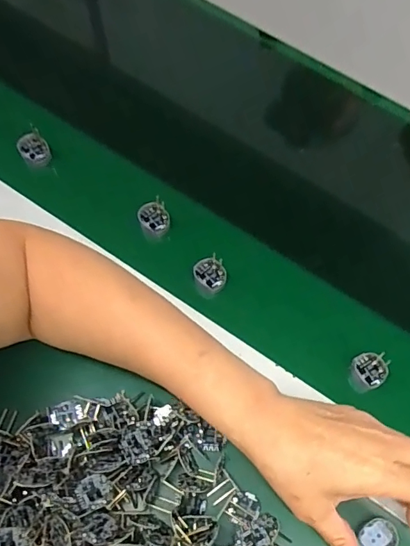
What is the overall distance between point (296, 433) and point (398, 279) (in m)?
0.66

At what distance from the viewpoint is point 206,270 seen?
0.42 meters

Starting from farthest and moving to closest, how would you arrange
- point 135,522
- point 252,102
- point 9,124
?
point 252,102 → point 9,124 → point 135,522

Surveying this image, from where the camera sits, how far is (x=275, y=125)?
39.99 inches

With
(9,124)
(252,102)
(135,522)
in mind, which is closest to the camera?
(135,522)

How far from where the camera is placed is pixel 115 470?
31.7 centimetres

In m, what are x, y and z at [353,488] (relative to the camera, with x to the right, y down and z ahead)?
(0.093, 0.135, 0.269)

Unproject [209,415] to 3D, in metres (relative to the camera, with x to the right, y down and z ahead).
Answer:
(0.003, 0.095, 0.299)

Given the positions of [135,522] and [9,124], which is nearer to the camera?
[135,522]

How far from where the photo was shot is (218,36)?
0.88 metres

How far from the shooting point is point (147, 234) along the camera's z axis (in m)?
0.46

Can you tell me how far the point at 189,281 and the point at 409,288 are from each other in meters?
0.59

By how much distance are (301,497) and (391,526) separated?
8.3 centimetres

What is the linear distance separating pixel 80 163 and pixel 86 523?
0.34 metres

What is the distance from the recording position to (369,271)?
872mm

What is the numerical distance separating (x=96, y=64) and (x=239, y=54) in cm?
31.4

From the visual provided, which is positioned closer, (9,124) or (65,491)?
(65,491)

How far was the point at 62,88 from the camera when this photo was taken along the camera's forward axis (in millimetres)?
1134

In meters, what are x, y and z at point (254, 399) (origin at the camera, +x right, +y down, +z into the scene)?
(0.033, 0.085, 0.301)

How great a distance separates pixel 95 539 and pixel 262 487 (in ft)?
0.40

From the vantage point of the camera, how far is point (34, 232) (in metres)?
0.37

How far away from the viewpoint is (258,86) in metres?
0.96
